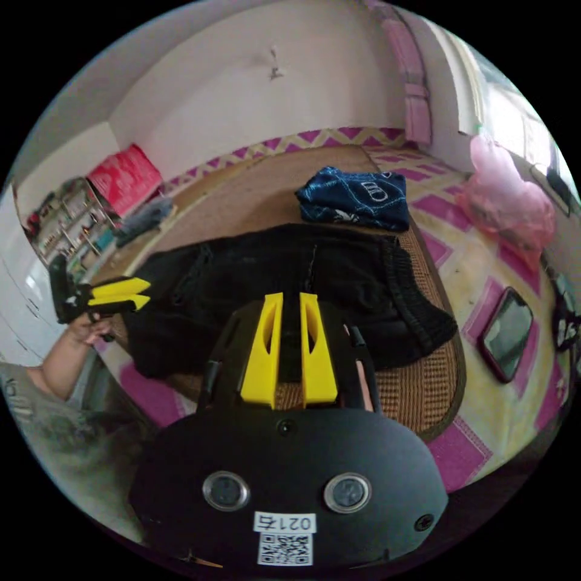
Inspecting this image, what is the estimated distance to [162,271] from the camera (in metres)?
0.516

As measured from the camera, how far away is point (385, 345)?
20.1 centimetres

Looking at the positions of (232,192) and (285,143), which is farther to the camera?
(285,143)

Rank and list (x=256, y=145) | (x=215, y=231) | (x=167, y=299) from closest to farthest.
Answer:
(x=167, y=299), (x=215, y=231), (x=256, y=145)

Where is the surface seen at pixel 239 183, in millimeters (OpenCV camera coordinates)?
(-359, -785, 1032)

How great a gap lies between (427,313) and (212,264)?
0.494 m

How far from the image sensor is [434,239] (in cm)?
34.4

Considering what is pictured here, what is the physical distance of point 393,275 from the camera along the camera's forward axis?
264 millimetres

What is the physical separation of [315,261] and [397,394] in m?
0.271

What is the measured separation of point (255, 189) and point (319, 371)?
102.0cm

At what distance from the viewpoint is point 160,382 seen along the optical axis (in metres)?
0.271

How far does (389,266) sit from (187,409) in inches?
17.52

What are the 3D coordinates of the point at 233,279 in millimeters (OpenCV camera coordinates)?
(-128, -33, 369)

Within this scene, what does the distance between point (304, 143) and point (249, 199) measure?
5.968ft

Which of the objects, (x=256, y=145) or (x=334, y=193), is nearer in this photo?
(x=334, y=193)

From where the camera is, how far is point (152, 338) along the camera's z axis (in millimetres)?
310

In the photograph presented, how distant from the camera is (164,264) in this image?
55.0cm

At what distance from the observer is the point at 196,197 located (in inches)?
44.63

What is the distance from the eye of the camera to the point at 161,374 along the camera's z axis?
0.900ft

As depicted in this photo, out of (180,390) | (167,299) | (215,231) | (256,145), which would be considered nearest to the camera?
(180,390)

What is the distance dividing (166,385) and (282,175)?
3.850 ft

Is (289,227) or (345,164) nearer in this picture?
(289,227)

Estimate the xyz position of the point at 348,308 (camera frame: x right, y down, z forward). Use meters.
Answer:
(0.090, 0.022, 0.254)
